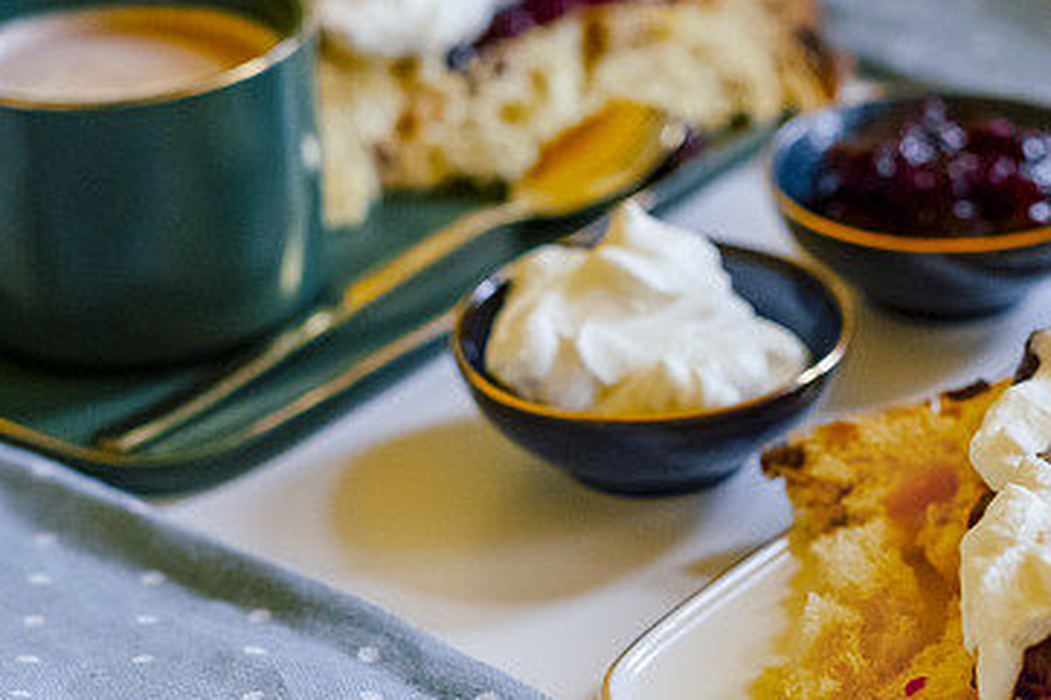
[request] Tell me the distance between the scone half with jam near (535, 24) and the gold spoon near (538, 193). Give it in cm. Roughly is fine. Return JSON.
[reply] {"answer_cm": 4}
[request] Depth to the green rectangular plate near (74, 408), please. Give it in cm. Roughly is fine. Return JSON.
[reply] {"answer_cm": 67}
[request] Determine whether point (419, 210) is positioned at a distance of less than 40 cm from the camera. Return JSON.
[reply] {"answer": false}
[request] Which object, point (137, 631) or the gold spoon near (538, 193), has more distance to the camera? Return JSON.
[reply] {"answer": "gold spoon near (538, 193)"}
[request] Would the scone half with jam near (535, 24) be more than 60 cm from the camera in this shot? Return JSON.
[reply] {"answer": true}
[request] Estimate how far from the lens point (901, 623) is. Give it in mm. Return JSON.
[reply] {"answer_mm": 599}
